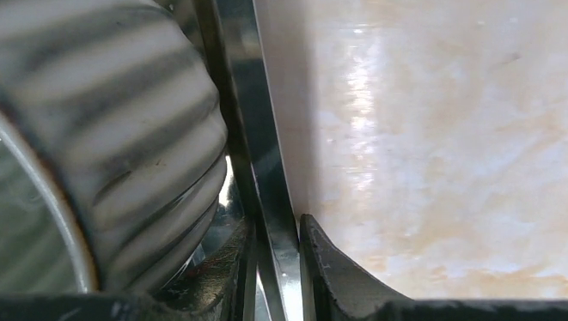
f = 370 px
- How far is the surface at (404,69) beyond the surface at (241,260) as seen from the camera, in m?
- 0.030 m
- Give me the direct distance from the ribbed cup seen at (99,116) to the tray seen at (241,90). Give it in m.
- 0.049 m
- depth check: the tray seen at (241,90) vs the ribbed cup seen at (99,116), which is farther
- the tray
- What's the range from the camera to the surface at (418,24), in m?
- 0.121 m
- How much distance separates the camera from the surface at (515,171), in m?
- 0.142 m
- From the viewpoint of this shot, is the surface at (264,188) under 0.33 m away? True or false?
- true
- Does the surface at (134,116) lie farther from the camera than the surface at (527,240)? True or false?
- false
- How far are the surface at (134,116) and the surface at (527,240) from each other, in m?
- 0.161 m
